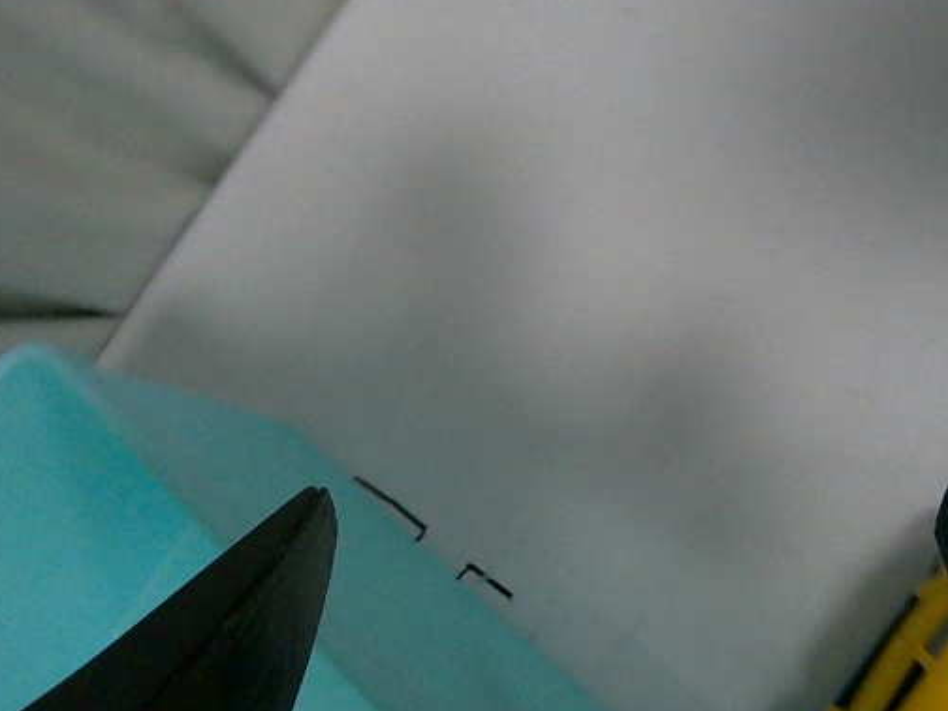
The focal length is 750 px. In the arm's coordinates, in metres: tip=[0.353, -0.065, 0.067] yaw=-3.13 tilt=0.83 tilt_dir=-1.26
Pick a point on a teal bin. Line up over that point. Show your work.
Teal bin: pixel (70, 514)
Where the gripper would land: (718, 518)
Gap right in the image ≈ -0.189 m
Gap up in the image ≈ -0.004 m
Image right, in the arm's axes = (cos(yaw), sin(yaw)) = (cos(-3.13), sin(-3.13)) = (-1.000, -0.012)
Image up, in the arm's axes = (-sin(yaw), cos(yaw)) = (0.012, -1.000)
Move = gap right × image right + gap up × image up = -0.189 × (-1.000, -0.012) + (-0.004) × (0.012, -1.000) = (0.189, 0.006) m
Goal = tip + move = (0.353, -0.065) + (0.189, 0.006) = (0.542, -0.059) m
Distance to move = √(0.189² + 0.006²) = 0.189 m
Already lined up (within 0.02 m)? 0.189 ≥ 0.02, so no
